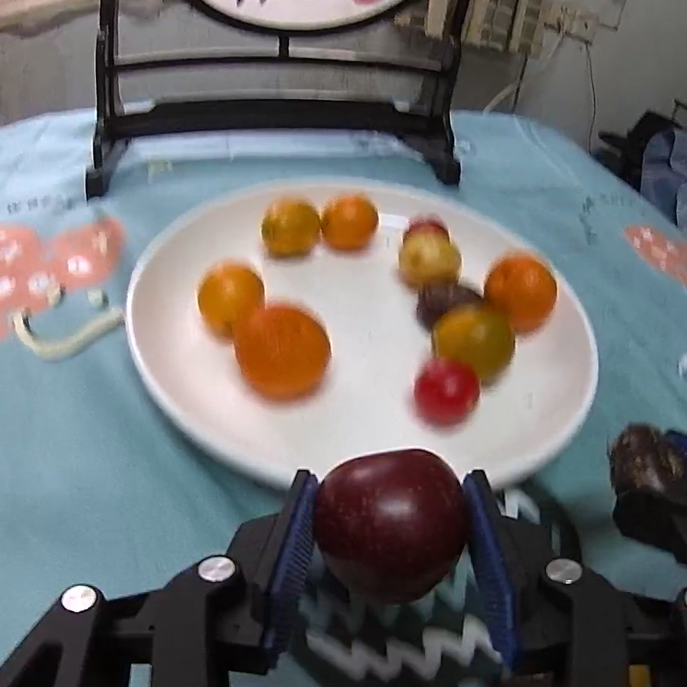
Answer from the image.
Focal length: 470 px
The real width of the red tomato at 446,388 is roughly 3 cm.
In camera coordinates, the red tomato at 446,388 has a depth of 21 cm.
As the crow flies, the red tomato at 446,388 to the black stand at 424,125 is 37 cm.
